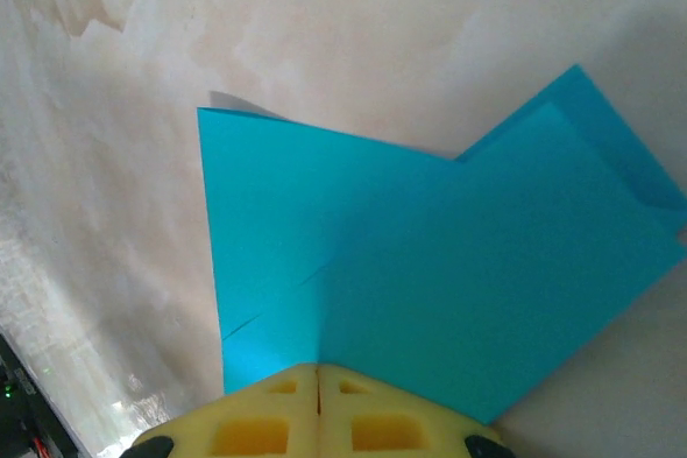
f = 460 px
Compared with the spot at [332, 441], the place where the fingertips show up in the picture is higher.
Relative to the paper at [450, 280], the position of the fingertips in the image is lower.
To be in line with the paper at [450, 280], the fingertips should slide 1.8 centimeters to the right.
